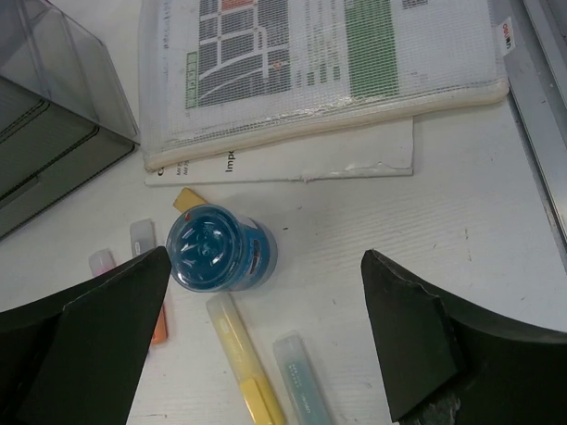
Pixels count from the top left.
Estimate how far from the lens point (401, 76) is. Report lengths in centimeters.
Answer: about 30.1 cm
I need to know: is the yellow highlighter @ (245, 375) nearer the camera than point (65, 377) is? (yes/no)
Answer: no
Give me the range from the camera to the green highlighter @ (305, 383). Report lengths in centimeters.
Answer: about 28.0 cm
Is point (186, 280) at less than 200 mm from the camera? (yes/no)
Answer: no
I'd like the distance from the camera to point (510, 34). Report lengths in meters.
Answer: about 0.295 m
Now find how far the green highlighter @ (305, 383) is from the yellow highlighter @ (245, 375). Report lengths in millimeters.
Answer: about 50 mm
